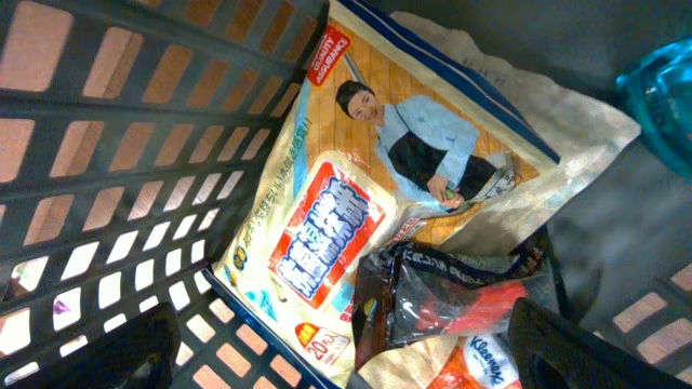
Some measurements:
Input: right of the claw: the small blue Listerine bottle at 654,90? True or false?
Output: True.
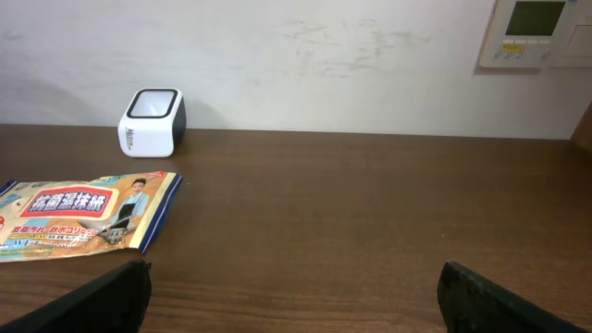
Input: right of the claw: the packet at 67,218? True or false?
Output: False.
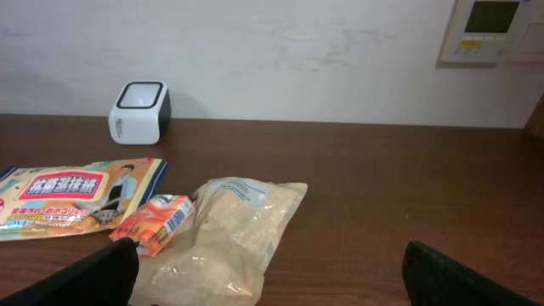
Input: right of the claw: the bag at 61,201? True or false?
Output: False.
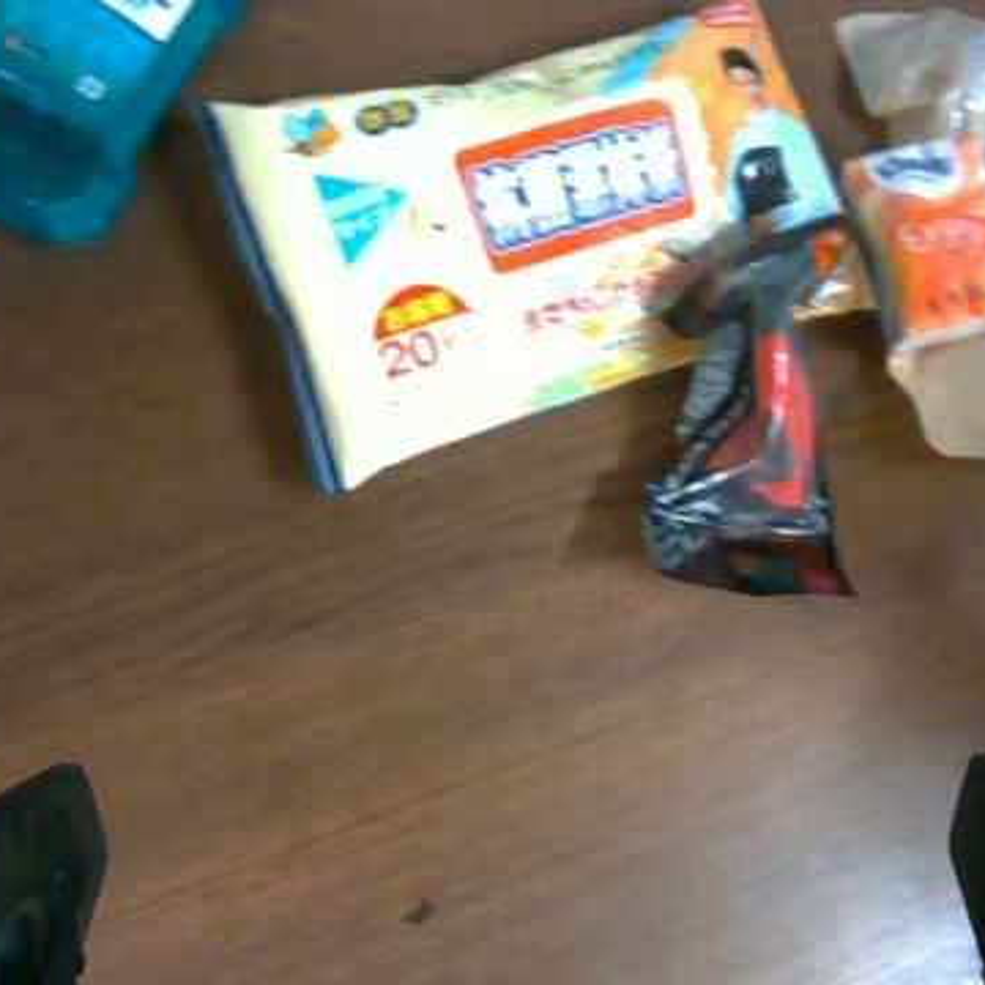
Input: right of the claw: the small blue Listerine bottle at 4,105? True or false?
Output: False.
